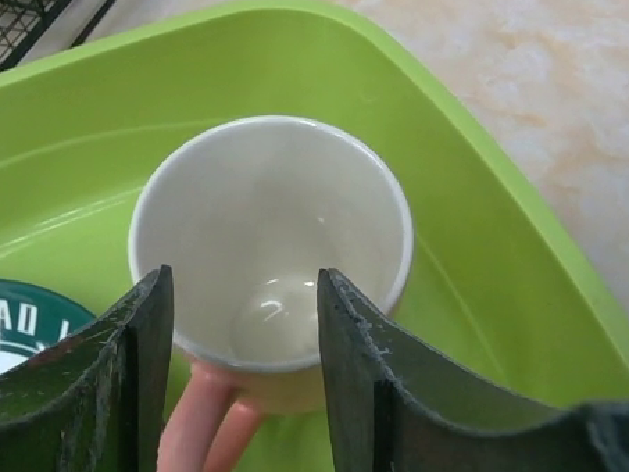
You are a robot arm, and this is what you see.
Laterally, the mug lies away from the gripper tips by 0.8 centimetres right.
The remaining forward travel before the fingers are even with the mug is 5.4 centimetres.
